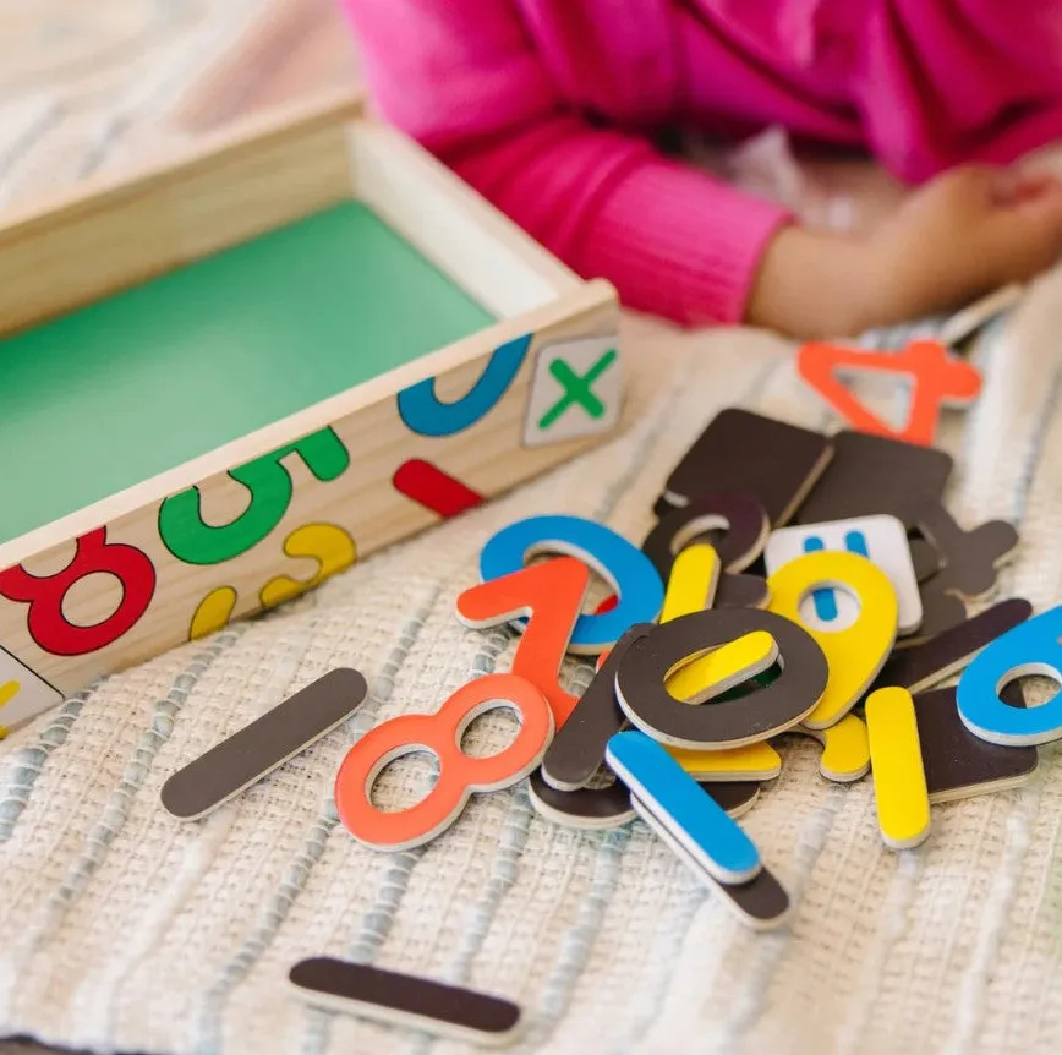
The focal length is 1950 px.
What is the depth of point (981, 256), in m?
0.579
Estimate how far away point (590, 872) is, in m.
0.440
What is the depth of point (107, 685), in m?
0.473
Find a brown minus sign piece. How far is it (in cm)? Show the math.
Pixel: (405, 1000)
Edge pixels: (288, 973), (520, 1025)
Size in pixels = √((520 - 288)² + (1025 - 973)²) = 238 px
True size ≈ 5.1 cm
Distance = focal length · true size / size in pixels = 1950 · 5.1 / 238 = 41.8 cm
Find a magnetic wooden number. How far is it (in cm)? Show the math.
Pixel: (448, 755)
Edge pixels: (343, 821), (543, 699)
Size in pixels = √((543 - 343)² + (821 - 699)²) = 234 px
True size ≈ 5.4 cm
Distance = focal length · true size / size in pixels = 1950 · 5.4 / 234 = 45.0 cm
